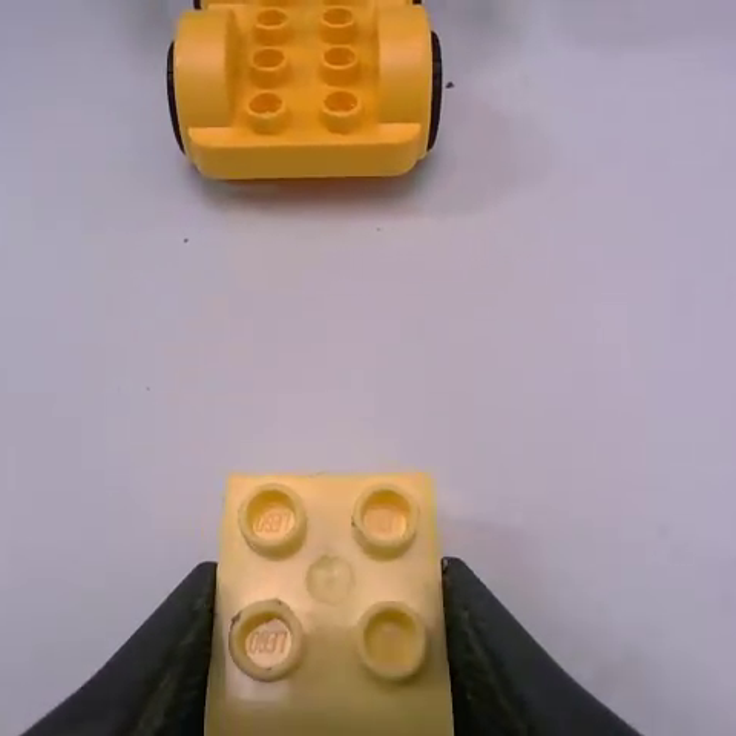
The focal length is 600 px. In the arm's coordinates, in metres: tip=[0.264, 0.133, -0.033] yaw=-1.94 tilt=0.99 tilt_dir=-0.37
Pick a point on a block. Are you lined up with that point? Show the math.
Block: at (330, 614)
Spot straight below the gripper: (332, 595)
Offset right in the image ≈ 0.000 m
Offset up in the image ≈ -0.004 m
Image right, in the arm's axes = (cos(yaw), sin(yaw)) = (cos(-1.94), sin(-1.94)) = (-0.361, -0.933)
Image up, in the arm's axes = (-sin(yaw), cos(yaw)) = (0.933, -0.361)
Move = offset right * image right + offset up * image up = 0.000 * (-0.361, -0.933) + (-0.004) * (0.933, -0.361) = (-0.004, 0.001) m
Goal = tip + move = (0.264, 0.133) + (-0.004, 0.001) = (0.260, 0.134) m
Distance to move = sqrt((-0.004)^2 + 0.001^2) = 0.004 m
Lined up (within 0.02 m)? 0.004 < 0.02, so yes
